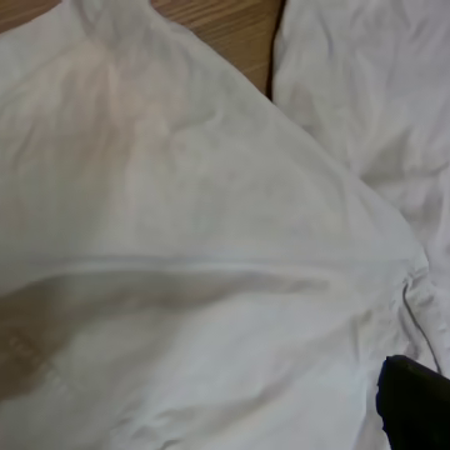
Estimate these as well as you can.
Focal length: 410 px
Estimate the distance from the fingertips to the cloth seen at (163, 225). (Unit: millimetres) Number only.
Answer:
196
